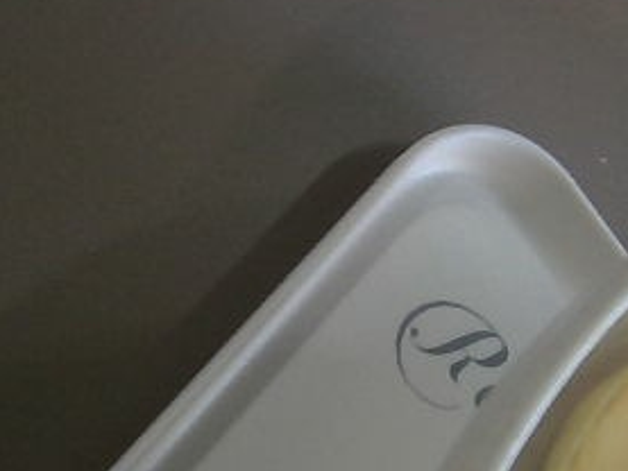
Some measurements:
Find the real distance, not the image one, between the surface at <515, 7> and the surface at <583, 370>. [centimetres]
Somewhere around 15.1 cm.
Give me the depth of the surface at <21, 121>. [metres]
0.211 m.
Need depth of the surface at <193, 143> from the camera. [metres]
0.233 m, roughly.
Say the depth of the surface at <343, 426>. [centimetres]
Depth: 23.4 cm.
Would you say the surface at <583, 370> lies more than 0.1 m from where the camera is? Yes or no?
yes
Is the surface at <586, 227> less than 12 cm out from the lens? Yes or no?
no
